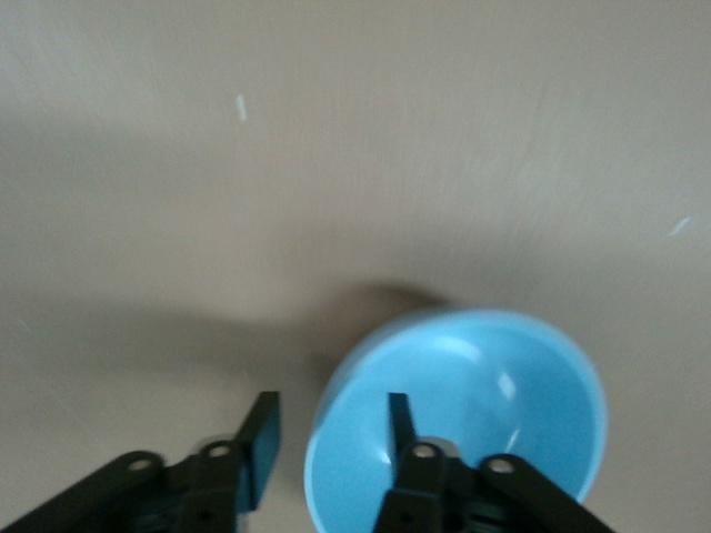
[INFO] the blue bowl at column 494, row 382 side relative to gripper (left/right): Right.
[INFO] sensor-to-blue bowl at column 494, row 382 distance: 20.7 cm.
